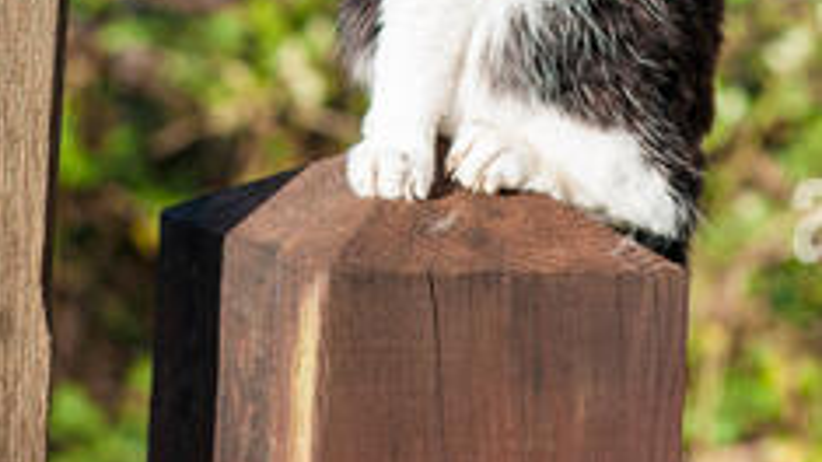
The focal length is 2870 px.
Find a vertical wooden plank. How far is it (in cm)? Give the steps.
Position in the image: (421, 379)
Opposite edges: (162, 365), (680, 393)
Size in pixels = √((680 - 162)² + (393 - 365)²) = 519 px
True size ≈ 17.3 cm
Distance = focal length × true size / size in pixels = 2870 × 17.3 / 519 = 95.7 cm
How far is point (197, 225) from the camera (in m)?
1.001
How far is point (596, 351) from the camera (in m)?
0.959
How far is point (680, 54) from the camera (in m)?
1.124
